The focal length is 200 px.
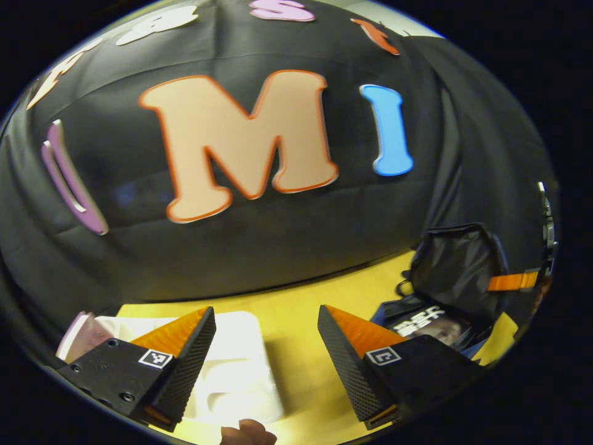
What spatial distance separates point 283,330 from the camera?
380mm

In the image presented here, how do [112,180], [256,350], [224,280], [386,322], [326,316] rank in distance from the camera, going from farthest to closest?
[224,280], [386,322], [112,180], [256,350], [326,316]

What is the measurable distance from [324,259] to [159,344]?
0.464 metres

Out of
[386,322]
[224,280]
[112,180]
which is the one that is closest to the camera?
[112,180]

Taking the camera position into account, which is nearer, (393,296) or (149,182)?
(149,182)

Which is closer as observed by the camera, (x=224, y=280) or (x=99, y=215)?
(x=99, y=215)

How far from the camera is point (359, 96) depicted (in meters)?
0.358

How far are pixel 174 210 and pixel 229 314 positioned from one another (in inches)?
9.33

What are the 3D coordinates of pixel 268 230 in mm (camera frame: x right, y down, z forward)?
(-59, 18, 411)

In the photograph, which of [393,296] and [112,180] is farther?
[393,296]

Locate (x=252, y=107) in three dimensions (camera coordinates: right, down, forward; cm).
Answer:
(-6.8, -22.7, 28.3)

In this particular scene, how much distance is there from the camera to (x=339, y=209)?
17.89 inches

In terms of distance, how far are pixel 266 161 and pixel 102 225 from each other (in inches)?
15.60

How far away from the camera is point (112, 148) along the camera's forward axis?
22.3 centimetres

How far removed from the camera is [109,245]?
0.305m

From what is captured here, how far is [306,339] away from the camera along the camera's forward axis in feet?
1.161

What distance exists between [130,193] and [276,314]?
1.466ft

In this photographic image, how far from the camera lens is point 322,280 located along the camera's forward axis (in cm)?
54.7

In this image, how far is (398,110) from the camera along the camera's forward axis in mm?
409

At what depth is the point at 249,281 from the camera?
470 millimetres

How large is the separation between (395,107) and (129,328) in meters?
0.810

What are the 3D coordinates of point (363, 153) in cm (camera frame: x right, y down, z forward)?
(16.2, -18.1, 42.0)

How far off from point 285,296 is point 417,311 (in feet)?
1.140
